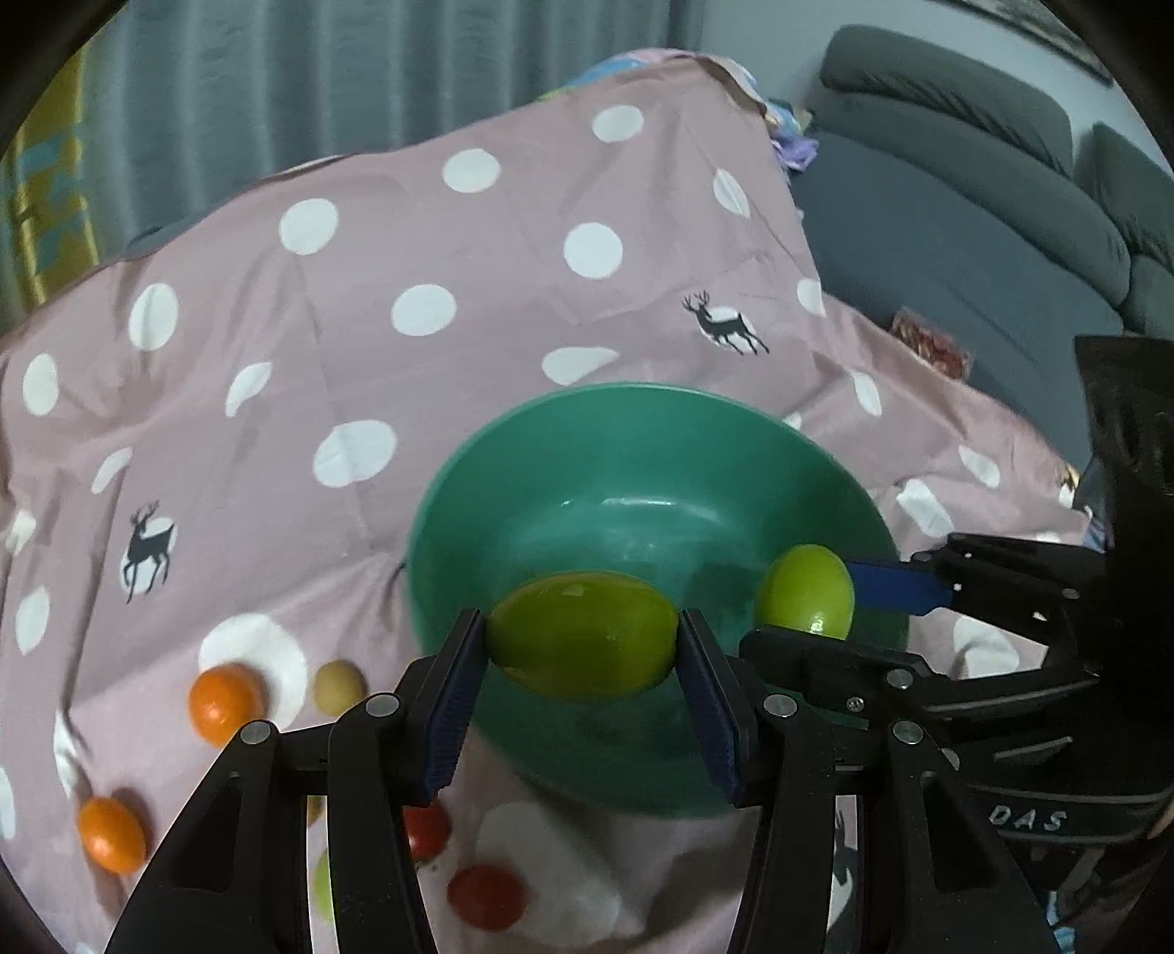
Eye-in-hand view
Which of these two is further from the camera: the green bowl, the red fruit @ (430, 826)? Answer: The green bowl
How wide is the green fruit @ (572, 637) from the gripper's point of view? Answer: 32 millimetres
What's the range from the camera to the green fruit @ (572, 637)? Answer: 100 millimetres
Please, the length of the green fruit @ (572, 637)? Answer: 48 millimetres
